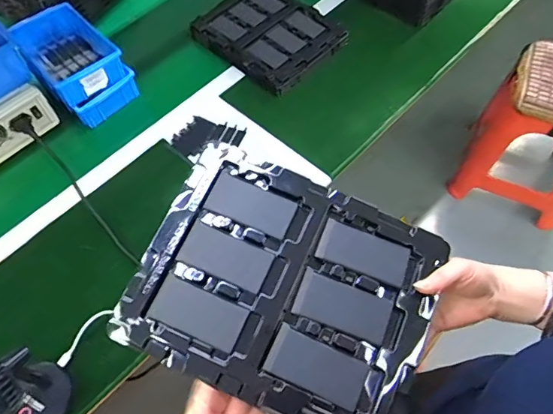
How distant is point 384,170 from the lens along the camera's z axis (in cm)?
179.6

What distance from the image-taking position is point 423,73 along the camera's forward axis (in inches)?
54.85

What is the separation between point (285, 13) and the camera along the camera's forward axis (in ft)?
3.62

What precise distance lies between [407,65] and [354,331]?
3.684 ft

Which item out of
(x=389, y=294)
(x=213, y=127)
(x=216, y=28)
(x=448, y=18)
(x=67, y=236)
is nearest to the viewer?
(x=389, y=294)

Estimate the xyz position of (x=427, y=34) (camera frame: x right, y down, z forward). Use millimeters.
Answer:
(412, -472, 1261)

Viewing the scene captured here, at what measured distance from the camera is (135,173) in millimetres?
902

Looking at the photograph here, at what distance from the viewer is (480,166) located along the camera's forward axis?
165.9cm

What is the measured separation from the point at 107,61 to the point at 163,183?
0.860 feet

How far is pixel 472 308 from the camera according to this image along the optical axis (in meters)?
0.47

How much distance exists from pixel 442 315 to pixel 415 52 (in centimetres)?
104.2

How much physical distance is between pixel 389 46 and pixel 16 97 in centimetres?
95.3

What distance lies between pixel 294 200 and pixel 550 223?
5.206ft

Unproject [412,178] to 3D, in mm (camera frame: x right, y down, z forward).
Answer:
(532, -110, 1808)

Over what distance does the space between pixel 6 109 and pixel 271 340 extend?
29.06 inches

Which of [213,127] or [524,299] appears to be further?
[213,127]

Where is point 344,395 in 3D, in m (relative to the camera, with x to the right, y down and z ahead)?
(0.060, 0.167, 0.409)

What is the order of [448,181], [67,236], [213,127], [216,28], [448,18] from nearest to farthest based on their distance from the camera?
[67,236], [213,127], [216,28], [448,18], [448,181]

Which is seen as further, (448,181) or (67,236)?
(448,181)

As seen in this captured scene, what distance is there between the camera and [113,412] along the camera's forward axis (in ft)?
5.19

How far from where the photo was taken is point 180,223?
46.5 cm

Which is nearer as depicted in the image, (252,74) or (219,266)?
(219,266)

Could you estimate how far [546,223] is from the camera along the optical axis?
170.9cm
